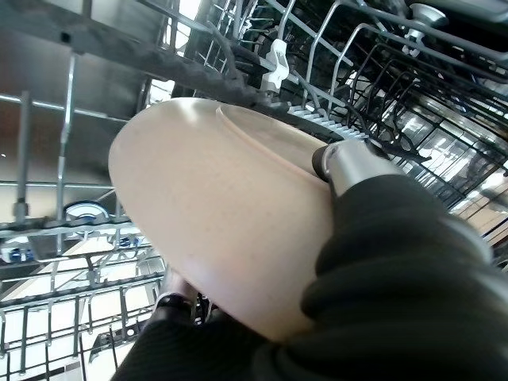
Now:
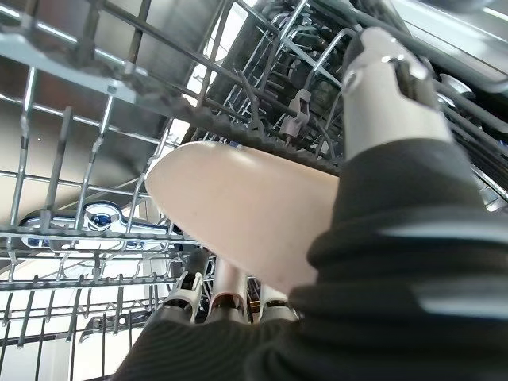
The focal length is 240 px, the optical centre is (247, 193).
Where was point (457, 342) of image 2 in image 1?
on the gripper
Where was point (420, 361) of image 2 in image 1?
on the gripper
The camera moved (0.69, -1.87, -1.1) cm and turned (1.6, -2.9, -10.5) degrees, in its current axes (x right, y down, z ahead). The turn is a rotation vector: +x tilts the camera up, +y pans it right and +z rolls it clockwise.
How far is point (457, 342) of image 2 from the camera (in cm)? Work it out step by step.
Same point in image 1: it moves with the camera, so can't triangulate
Depth by eye ≈ 4.1 cm
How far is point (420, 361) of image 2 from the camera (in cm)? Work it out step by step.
Same point in image 1: it moves with the camera, so can't triangulate
Depth by eye ≈ 4.2 cm
